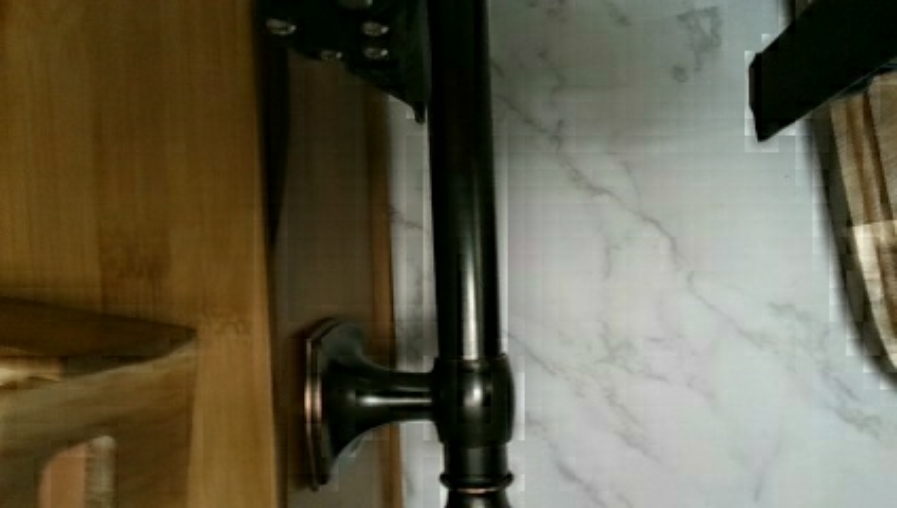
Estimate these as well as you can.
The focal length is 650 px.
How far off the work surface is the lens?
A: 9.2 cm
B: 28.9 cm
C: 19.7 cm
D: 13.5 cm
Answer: B
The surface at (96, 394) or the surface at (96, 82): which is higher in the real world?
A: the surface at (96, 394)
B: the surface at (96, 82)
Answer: A
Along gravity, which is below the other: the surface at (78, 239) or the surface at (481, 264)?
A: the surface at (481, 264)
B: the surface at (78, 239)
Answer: A
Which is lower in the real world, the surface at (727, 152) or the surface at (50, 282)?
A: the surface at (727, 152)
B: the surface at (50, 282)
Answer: A
